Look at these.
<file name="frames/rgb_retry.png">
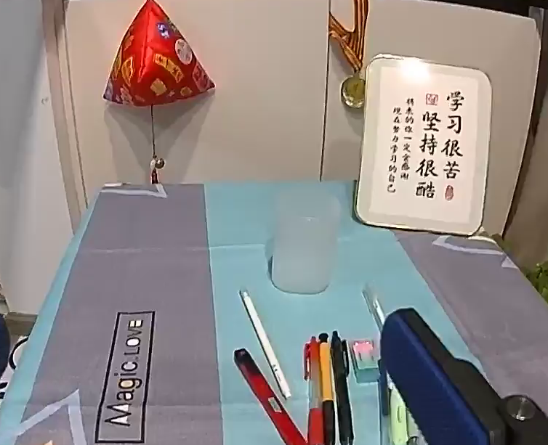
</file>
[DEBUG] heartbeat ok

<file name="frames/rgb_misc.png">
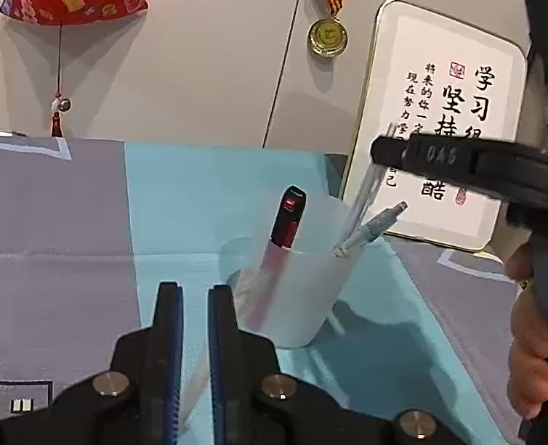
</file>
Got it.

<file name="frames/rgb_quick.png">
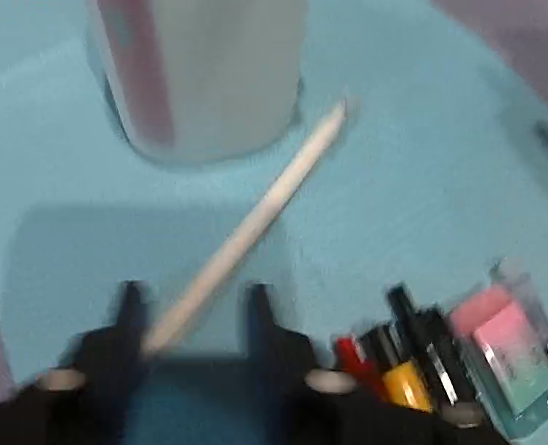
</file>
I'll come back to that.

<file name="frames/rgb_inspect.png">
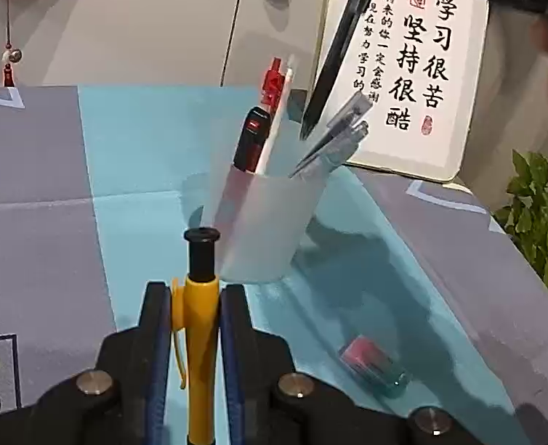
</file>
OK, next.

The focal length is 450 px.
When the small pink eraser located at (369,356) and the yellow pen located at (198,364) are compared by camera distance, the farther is the small pink eraser.
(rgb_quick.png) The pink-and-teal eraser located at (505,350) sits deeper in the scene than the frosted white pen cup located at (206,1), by 0.02 metres.
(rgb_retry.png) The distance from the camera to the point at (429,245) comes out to 0.58 metres.
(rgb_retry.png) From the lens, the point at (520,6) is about 0.83 metres away.
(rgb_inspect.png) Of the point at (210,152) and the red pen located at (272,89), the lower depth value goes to the red pen located at (272,89).
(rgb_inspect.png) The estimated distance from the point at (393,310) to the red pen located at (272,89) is 0.18 metres.
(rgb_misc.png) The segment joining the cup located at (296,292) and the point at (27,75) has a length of 0.56 metres.
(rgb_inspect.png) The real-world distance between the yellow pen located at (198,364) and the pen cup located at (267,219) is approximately 0.15 metres.
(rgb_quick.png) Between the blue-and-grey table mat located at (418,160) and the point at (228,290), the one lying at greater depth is the blue-and-grey table mat located at (418,160).
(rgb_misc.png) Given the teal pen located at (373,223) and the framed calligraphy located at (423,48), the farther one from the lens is the framed calligraphy.
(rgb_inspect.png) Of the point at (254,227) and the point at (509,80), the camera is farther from the point at (509,80).
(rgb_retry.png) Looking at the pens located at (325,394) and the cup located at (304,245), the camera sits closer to the pens.
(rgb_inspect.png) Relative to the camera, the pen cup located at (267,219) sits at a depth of 0.26 metres.
